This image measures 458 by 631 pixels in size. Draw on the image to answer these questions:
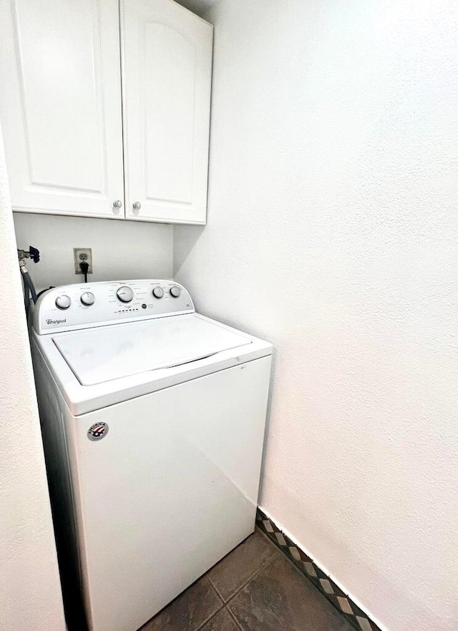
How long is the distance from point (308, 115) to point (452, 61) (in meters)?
0.40

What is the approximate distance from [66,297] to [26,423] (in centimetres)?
66

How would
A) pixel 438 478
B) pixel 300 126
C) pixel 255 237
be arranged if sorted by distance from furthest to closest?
pixel 255 237, pixel 300 126, pixel 438 478

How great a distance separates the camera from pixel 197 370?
93 centimetres

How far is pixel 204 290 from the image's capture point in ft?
5.09

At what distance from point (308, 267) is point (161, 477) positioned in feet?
2.74

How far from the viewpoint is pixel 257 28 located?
43.4 inches

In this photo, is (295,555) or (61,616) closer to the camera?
(61,616)

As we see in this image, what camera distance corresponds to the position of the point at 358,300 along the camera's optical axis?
939mm

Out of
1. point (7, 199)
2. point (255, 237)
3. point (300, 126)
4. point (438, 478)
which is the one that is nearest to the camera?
point (7, 199)

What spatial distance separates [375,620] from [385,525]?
379 mm

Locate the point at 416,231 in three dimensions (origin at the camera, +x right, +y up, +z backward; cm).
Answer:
(49, 22, -79)

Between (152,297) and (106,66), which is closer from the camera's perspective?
(106,66)

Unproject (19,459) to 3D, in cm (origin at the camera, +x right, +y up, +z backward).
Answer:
(-45, -31, -65)

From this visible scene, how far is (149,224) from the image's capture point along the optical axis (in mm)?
1628

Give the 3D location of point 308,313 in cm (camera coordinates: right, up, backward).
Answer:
(29, 1, -108)

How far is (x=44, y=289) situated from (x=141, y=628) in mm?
1355

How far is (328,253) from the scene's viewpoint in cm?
100

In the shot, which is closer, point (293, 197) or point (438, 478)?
point (438, 478)

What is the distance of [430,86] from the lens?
2.41 feet

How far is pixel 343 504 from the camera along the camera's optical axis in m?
1.07

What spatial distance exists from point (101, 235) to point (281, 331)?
0.99 m

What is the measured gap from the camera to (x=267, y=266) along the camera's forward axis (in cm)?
121
